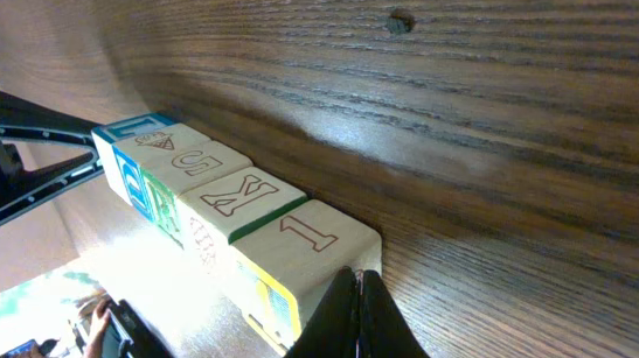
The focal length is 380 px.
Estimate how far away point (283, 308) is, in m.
0.093
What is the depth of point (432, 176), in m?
0.088
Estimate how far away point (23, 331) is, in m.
1.951
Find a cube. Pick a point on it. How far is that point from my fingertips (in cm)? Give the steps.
Where the fingertips would meet: at (354, 288), depth ≈ 9.5 cm
Cube: at (207, 161), depth ≈ 14.1 cm
Forward = object depth - fingertip depth = 14.1 - 9.5 = 4.6 cm
Right of the fingertips ≈ -5.5 cm
Down from the fingertips ≈ -3.0 cm
Total distance = sqrt(forward^2 + right^2 + down^2) = sqrt(4.6^2 + (-5.5)^2 + (-3.0)^2) = 7.8 cm
